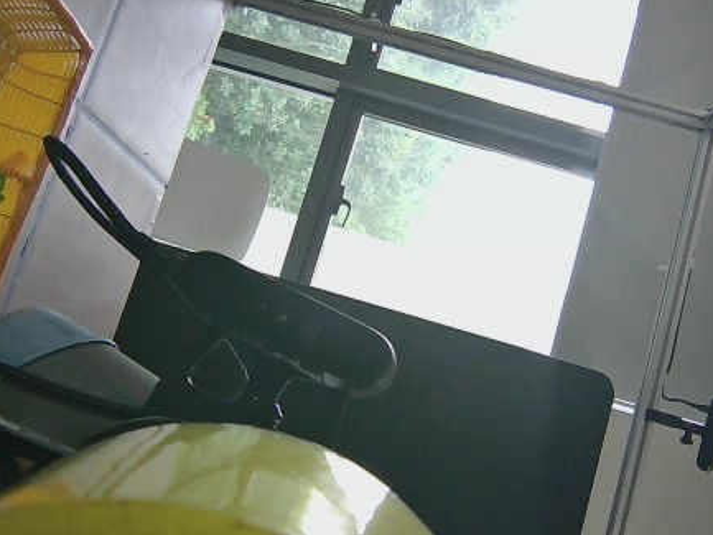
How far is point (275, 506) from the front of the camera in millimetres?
127

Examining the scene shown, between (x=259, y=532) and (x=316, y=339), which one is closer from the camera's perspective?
(x=259, y=532)

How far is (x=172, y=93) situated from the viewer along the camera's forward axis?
129.7 cm

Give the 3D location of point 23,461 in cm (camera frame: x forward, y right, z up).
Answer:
(24.2, -10.3, -6.0)

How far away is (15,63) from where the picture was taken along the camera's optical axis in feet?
2.651

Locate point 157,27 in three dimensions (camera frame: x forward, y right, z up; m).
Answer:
(1.161, -0.298, 0.360)

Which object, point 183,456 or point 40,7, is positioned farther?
point 40,7

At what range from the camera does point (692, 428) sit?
1269 mm

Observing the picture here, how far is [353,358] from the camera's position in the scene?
0.307 meters

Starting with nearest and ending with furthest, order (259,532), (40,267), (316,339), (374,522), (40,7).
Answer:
1. (259,532)
2. (374,522)
3. (316,339)
4. (40,7)
5. (40,267)

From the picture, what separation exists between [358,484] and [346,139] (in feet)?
9.294

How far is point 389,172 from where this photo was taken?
9.617 ft

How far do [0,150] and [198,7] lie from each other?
604mm

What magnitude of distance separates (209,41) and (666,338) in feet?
3.201

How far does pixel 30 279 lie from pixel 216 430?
918 mm

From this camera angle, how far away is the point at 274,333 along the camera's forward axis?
0.317 metres

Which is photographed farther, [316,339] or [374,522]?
[316,339]

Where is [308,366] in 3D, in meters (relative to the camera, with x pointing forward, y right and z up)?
(0.312, -0.019, -0.040)

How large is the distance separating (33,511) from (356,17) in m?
1.372

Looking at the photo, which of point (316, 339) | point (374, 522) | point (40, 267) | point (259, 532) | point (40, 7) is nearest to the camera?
point (259, 532)

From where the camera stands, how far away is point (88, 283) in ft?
3.876

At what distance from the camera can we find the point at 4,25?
0.770 m

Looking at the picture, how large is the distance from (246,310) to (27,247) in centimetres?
74.0
